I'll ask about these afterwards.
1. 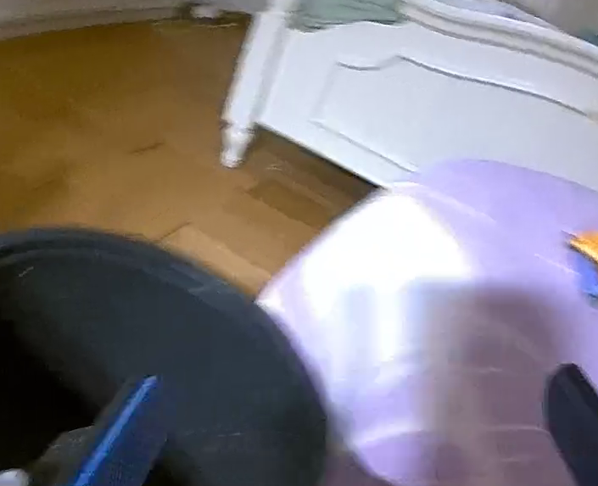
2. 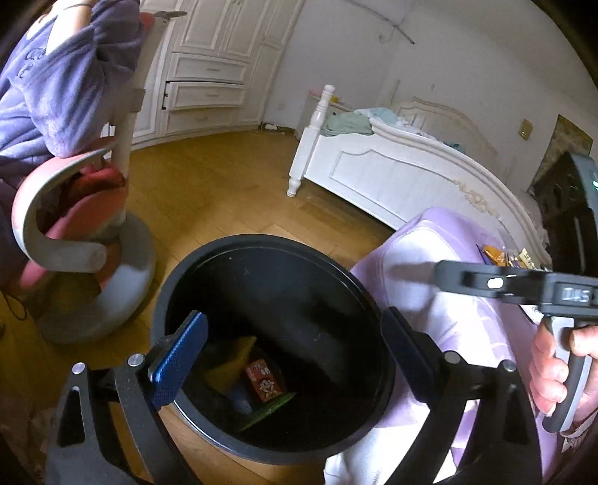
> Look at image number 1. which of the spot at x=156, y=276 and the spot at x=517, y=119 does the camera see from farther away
spot at x=517, y=119
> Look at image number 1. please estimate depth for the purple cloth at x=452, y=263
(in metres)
0.286
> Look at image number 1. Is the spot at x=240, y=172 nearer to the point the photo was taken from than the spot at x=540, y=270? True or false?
false
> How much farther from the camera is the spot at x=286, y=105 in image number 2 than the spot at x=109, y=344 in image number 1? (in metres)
2.007
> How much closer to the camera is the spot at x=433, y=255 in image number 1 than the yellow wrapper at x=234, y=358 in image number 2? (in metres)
0.134
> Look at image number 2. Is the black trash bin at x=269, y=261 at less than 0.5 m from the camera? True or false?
true
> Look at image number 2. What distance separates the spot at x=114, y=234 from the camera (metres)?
0.602
